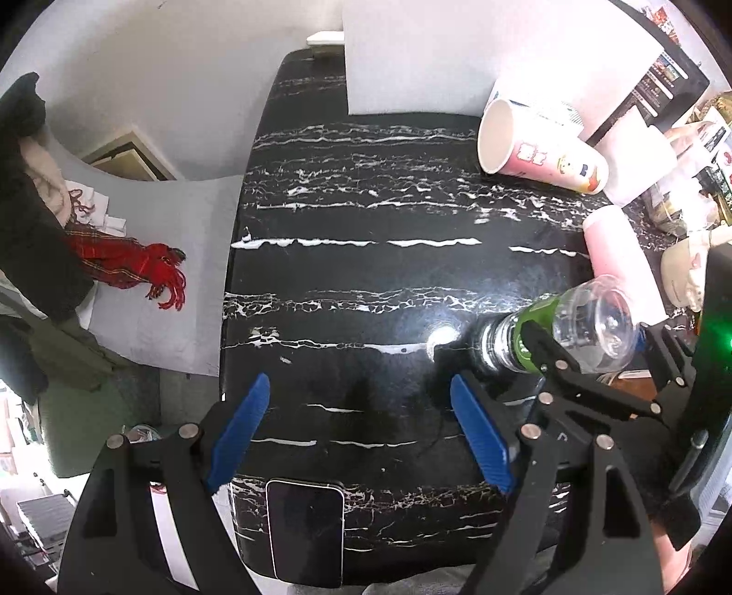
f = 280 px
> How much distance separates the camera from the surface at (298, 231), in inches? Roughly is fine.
10 in
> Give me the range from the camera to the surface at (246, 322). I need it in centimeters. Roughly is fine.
25 cm
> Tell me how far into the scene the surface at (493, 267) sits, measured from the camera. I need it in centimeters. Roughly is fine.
26 cm
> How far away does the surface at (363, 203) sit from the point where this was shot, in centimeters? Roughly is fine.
27 cm
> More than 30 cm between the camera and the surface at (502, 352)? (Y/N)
N
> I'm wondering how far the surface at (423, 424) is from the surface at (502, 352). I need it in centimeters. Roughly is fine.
9 cm
